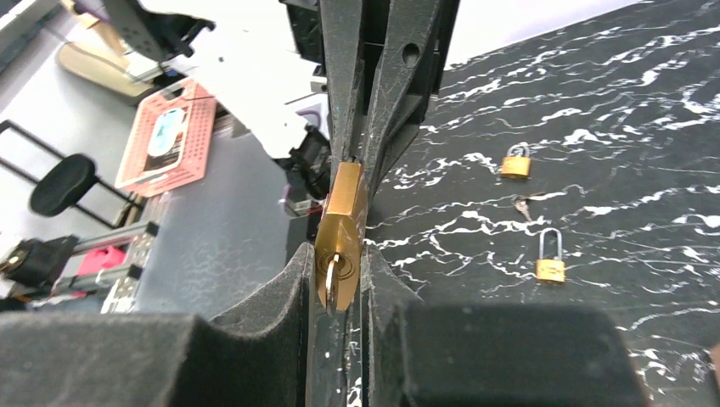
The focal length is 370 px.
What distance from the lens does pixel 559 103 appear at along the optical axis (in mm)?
578

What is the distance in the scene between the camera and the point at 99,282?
0.81m

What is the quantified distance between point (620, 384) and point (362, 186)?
119 mm

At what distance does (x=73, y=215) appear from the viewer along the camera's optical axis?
1.91 metres

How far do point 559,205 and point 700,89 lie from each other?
250 millimetres

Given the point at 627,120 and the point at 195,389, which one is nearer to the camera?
the point at 195,389

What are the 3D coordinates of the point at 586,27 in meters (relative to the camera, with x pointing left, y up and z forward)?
(-0.394, 0.314, 0.636)

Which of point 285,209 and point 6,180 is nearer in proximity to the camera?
point 285,209

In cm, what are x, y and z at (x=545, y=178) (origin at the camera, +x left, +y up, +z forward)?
(-26.3, 4.1, 52.1)

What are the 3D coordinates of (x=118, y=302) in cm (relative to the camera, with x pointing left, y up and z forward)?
(51.7, -20.3, 77.8)

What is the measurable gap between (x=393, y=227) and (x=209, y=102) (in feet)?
2.25

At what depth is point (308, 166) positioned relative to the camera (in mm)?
571

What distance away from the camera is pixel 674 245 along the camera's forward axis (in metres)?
0.41

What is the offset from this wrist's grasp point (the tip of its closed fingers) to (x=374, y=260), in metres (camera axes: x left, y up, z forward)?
(-0.012, 0.000, -0.030)

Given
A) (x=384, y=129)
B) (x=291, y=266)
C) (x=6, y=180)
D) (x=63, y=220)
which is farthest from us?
(x=63, y=220)

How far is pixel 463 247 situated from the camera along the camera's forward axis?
0.52 m

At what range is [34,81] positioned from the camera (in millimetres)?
1981

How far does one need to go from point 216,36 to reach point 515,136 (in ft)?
1.48

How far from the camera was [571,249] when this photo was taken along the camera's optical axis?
0.46 m

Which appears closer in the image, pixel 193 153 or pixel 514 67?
pixel 514 67

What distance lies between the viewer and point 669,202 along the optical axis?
1.437 ft

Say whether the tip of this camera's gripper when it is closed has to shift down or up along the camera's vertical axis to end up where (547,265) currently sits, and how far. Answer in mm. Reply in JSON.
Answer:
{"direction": "down", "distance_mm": 54}

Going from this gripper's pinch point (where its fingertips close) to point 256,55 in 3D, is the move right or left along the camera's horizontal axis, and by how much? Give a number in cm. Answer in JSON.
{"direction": "left", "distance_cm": 12.9}

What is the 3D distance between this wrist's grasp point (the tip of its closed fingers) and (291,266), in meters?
0.04

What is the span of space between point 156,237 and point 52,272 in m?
0.29

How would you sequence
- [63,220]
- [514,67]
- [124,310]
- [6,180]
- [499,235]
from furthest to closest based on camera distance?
[63,220]
[6,180]
[124,310]
[514,67]
[499,235]

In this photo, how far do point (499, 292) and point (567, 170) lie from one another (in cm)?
20.1
